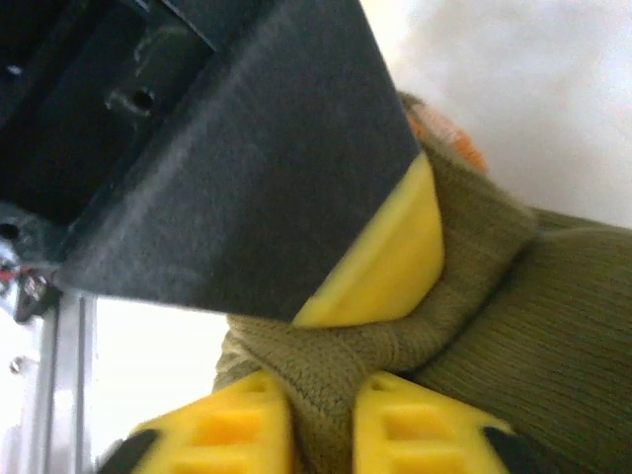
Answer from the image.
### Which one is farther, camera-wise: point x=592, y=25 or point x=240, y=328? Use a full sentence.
In terms of distance to the camera, between point x=592, y=25 and point x=240, y=328 the larger belongs to point x=592, y=25.

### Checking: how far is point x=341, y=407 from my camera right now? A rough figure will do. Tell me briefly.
Point x=341, y=407 has a depth from the camera of 7 cm.

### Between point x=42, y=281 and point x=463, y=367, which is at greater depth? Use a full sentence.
Of point x=42, y=281 and point x=463, y=367, the one with the larger depth is point x=42, y=281.

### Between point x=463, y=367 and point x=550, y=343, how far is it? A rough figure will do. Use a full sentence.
Measured in 3D, the distance from point x=550, y=343 to point x=463, y=367 is 2 cm.

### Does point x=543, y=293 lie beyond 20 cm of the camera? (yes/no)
No.

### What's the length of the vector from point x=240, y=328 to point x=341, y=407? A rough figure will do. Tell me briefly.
The straight-line distance between point x=240, y=328 and point x=341, y=407 is 3 cm.

